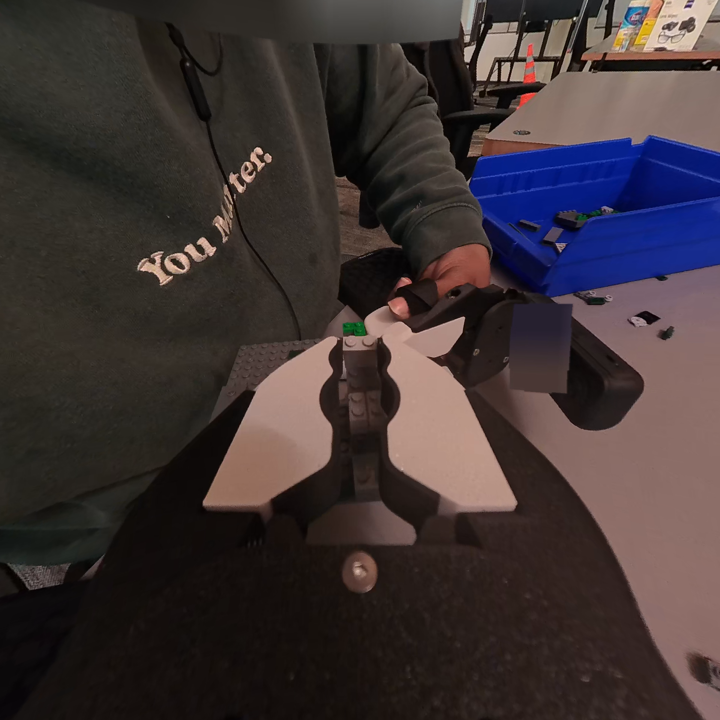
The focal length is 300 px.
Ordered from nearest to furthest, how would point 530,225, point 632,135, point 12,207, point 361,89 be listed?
point 12,207
point 361,89
point 530,225
point 632,135

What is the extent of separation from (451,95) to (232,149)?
1482 mm

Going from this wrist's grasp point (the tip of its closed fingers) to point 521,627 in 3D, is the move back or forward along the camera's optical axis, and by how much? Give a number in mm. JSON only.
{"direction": "back", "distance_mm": 101}

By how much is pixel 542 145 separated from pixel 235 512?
31.53 inches

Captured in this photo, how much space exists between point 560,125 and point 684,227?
550 millimetres

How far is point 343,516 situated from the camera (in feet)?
0.70

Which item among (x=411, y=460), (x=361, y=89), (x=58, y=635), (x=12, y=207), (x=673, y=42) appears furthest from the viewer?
(x=673, y=42)

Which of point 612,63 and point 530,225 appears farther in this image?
point 612,63

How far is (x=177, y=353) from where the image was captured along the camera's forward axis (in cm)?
18.1

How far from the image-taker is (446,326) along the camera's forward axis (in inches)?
7.70

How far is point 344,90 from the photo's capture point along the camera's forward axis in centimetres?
30.4

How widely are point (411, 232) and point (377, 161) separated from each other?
0.11 metres

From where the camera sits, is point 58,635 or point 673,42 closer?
point 58,635

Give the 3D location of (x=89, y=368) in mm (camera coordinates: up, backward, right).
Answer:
(-4, -144, -130)

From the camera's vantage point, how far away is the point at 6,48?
0.341 ft

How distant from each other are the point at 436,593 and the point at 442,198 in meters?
0.34

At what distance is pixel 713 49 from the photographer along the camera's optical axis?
176.2cm

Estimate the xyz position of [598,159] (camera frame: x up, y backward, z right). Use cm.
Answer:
(30.2, -45.4, 35.9)

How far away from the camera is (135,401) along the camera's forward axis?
0.546ft

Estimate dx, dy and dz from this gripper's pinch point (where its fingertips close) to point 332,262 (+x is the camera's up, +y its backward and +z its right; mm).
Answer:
(88, -154, -27)

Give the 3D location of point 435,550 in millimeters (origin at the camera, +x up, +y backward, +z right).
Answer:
(-33, -52, 13)

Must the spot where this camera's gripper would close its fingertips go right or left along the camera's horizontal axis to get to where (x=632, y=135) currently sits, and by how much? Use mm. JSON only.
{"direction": "right", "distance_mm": 567}

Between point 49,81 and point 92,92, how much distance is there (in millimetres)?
13

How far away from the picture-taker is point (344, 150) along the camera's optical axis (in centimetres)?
36.0

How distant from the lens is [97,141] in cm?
12.5

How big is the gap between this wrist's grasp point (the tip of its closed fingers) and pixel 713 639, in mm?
250

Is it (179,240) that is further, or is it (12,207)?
(179,240)
